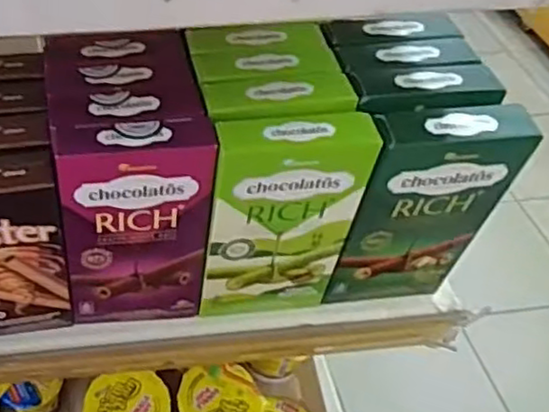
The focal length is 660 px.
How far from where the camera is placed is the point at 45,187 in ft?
1.12

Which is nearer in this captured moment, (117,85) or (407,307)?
(117,85)

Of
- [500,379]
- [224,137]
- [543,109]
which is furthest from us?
[543,109]

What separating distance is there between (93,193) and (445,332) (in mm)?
283

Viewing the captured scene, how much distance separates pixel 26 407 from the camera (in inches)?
24.32

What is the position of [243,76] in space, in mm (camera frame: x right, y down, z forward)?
(-20, -75, 389)

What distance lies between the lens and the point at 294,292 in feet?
1.53

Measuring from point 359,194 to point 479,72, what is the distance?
0.10m

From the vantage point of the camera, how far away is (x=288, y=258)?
1.427 ft

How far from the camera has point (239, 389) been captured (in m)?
0.61

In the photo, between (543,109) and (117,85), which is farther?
(543,109)

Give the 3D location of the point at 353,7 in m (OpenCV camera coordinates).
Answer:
(0.028, -0.076, 0.267)

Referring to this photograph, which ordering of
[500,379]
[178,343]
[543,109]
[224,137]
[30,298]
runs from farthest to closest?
[543,109] > [500,379] > [178,343] > [30,298] > [224,137]

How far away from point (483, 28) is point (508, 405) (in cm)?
156.9

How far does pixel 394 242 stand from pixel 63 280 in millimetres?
209

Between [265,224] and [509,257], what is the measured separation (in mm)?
1949

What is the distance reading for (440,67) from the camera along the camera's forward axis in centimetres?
41.8

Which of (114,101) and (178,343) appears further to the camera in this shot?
(178,343)

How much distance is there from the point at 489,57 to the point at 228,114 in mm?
2515

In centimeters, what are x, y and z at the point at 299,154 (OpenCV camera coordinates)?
(1.1, -2.7, 36.4)

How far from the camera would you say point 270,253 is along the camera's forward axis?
0.43 meters

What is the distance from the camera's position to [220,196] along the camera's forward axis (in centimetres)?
37.4

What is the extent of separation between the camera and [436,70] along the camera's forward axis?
0.41m
